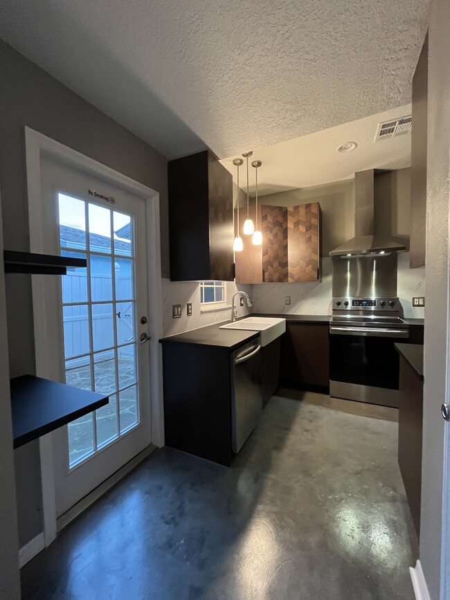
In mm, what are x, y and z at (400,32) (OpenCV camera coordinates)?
(796, -1212, 1067)

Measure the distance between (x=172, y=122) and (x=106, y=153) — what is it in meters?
0.50

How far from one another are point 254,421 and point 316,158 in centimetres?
271

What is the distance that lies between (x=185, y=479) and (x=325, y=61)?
103 inches

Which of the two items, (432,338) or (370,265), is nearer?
(432,338)

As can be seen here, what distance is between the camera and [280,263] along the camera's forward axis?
3.21 metres

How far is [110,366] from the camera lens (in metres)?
1.68

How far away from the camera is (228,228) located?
2311 mm

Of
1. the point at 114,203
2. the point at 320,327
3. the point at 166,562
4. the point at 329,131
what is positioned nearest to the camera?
the point at 166,562

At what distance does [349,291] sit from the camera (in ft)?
10.1

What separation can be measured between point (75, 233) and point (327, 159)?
8.38 feet

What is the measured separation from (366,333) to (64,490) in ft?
9.39

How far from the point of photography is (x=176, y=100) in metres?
1.45

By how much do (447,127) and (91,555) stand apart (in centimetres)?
233

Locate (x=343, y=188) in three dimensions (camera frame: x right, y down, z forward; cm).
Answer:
(158, -149, 314)

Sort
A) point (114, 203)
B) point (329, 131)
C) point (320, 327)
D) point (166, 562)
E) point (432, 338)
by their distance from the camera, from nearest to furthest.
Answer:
point (432, 338), point (166, 562), point (114, 203), point (329, 131), point (320, 327)

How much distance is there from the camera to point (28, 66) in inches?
46.5

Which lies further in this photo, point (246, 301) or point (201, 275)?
point (246, 301)

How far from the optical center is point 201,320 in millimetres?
2531

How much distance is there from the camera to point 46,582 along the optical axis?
1.06m

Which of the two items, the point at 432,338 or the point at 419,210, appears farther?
the point at 419,210

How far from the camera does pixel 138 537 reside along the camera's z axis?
1251 millimetres

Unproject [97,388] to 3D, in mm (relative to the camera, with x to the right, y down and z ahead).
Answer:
(-861, 601, 1596)
